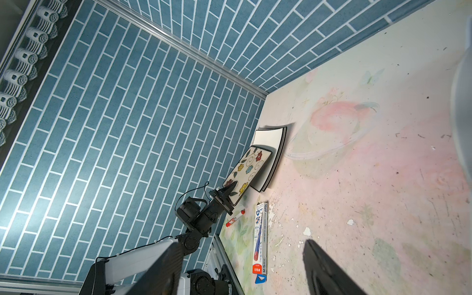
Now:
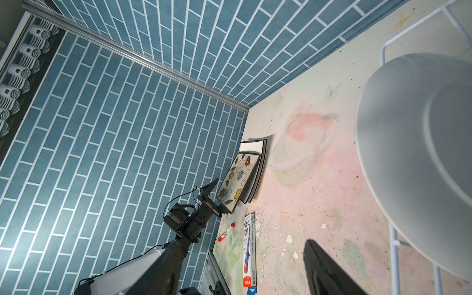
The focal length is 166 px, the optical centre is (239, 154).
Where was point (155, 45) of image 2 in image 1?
[175, 17]
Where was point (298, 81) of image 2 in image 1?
[328, 66]
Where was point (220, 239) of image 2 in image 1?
[227, 224]
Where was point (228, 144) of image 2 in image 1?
[241, 130]
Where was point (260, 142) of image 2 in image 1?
[279, 130]
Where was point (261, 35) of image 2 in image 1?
[294, 10]
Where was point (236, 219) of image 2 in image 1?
[247, 206]
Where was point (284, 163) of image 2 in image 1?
[306, 153]
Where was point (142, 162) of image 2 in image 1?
[155, 140]
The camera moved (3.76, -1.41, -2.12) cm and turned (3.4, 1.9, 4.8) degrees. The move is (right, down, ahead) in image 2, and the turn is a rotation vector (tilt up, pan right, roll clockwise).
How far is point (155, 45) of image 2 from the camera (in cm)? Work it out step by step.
Match in image 1: (175, 17)
Lens distortion: small, but non-square pixels can throw off triangulation
Depth ≈ 66.7 cm
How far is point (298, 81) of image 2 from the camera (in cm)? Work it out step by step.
Match in image 1: (328, 66)
Lens distortion: small, but non-square pixels can throw off triangulation
Depth ≈ 54.6 cm
